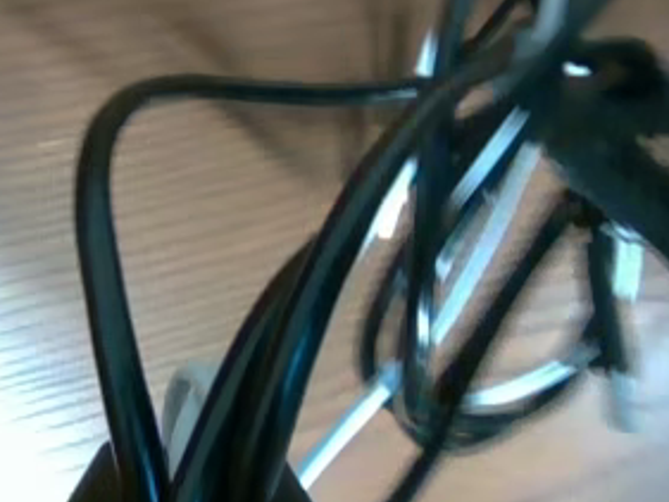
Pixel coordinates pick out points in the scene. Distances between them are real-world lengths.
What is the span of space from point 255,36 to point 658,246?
11.8cm

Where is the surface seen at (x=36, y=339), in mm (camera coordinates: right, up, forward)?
(-83, -25, 206)

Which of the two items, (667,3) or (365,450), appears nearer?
(365,450)

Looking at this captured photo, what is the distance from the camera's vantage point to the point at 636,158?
0.188m

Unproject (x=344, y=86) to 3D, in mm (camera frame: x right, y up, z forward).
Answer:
(2, 52, 246)

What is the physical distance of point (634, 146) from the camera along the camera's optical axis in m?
0.189

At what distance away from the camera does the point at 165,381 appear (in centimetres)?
23.2

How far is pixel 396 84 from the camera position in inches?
10.09

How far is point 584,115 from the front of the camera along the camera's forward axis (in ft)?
0.630

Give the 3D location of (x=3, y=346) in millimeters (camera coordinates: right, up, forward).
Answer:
(-91, -26, 201)

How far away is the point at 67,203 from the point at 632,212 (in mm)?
139

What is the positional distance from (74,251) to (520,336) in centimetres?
18.4

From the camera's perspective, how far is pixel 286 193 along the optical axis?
0.243 metres

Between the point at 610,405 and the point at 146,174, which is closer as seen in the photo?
the point at 146,174

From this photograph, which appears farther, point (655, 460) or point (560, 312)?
point (655, 460)

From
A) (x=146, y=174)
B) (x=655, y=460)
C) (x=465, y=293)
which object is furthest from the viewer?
(x=655, y=460)

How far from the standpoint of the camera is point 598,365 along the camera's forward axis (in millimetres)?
346

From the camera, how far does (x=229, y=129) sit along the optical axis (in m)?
0.226

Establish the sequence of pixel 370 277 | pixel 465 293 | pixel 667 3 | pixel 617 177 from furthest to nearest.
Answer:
pixel 667 3 → pixel 465 293 → pixel 370 277 → pixel 617 177

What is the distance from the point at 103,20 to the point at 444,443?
0.200m

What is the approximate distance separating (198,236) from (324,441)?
0.301 feet

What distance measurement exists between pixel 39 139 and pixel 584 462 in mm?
276

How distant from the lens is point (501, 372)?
0.319m
